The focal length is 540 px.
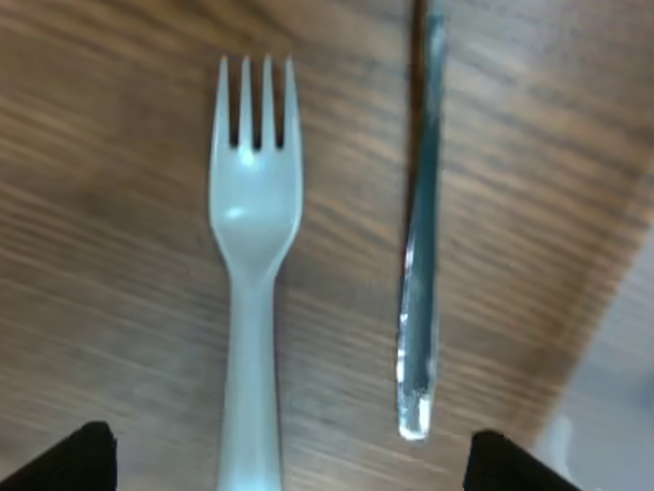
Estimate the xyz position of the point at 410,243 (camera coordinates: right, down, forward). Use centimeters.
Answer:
(2.4, 0.0, 15.8)

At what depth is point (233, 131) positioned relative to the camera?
0.483ft

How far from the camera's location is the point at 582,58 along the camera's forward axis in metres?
0.15

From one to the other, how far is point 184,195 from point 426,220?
2.74 inches

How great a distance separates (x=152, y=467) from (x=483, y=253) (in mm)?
128

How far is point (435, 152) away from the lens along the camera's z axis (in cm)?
15.1

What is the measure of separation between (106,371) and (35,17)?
0.341 ft

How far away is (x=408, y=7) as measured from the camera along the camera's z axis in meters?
0.14

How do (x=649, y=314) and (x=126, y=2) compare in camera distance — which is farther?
(x=649, y=314)

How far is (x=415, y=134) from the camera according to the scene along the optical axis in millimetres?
149

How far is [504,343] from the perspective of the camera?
16.8 centimetres

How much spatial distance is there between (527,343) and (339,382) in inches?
2.34

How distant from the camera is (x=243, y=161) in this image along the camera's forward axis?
0.15m

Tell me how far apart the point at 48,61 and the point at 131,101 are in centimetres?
2.4

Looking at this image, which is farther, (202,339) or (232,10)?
(202,339)

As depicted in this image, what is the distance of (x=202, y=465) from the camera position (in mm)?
176

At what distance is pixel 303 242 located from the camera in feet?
0.51

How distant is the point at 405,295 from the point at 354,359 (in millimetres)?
26

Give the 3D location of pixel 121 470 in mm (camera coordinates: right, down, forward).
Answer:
(-70, 76, 176)

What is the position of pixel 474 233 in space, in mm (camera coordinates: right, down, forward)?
(42, -3, 158)

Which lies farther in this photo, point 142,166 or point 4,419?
point 4,419
